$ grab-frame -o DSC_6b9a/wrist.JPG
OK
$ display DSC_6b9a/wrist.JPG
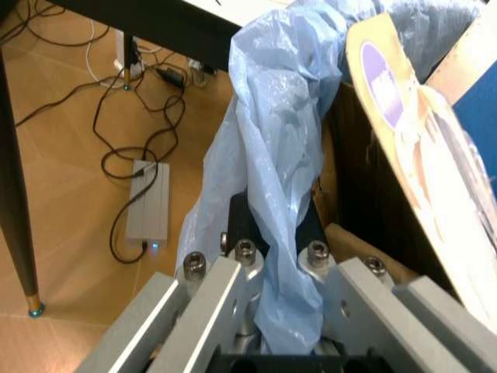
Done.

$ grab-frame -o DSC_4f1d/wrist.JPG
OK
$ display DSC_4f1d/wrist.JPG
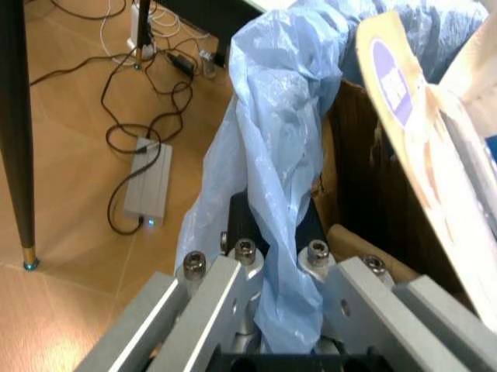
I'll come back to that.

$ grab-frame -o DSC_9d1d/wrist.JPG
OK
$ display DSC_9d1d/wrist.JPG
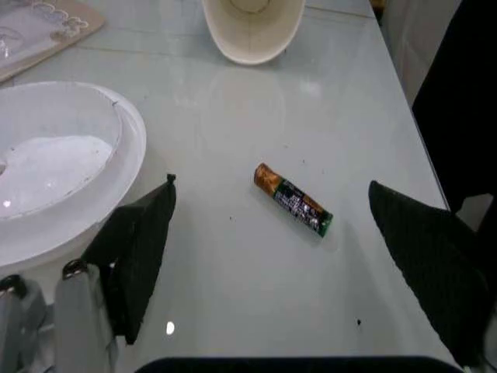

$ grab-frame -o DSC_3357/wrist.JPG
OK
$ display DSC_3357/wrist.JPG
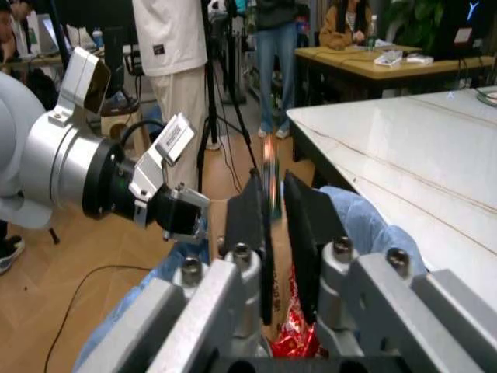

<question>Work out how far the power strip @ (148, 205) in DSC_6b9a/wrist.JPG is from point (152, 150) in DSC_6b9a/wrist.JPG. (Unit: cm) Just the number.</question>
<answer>23.0</answer>
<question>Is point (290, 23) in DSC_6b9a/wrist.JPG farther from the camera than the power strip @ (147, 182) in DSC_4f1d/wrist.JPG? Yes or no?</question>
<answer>No.</answer>
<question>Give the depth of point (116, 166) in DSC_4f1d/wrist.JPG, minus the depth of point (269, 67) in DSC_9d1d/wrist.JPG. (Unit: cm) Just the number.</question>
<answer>70.2</answer>
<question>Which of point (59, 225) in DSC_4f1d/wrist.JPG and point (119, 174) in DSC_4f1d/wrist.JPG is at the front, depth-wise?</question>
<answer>point (59, 225) in DSC_4f1d/wrist.JPG</answer>
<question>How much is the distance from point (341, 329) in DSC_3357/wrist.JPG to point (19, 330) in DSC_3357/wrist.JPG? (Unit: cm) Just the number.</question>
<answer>150.9</answer>
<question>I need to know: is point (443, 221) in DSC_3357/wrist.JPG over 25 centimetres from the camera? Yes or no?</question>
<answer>Yes.</answer>
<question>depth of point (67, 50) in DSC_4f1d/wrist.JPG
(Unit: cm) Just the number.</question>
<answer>106.3</answer>
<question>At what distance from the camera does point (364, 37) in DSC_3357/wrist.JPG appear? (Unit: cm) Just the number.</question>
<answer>203.6</answer>
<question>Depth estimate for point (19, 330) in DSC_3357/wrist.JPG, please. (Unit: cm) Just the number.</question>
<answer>109.7</answer>
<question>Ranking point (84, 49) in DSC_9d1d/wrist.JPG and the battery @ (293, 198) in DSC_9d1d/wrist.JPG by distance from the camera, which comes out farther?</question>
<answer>point (84, 49) in DSC_9d1d/wrist.JPG</answer>
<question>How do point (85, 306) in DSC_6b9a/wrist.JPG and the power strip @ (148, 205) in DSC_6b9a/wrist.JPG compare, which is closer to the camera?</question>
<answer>point (85, 306) in DSC_6b9a/wrist.JPG</answer>
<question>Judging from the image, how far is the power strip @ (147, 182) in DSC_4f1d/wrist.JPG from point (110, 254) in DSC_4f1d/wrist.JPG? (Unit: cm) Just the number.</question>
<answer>22.1</answer>
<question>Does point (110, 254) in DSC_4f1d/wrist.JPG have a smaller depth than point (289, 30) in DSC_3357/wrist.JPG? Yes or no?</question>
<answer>Yes.</answer>
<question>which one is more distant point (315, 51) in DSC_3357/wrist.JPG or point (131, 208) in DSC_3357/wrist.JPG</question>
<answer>point (315, 51) in DSC_3357/wrist.JPG</answer>
